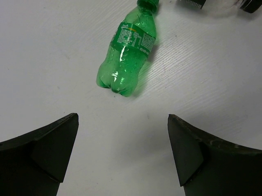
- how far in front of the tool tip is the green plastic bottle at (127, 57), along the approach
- That'd be 0.104 m.
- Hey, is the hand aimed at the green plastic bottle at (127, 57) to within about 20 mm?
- yes
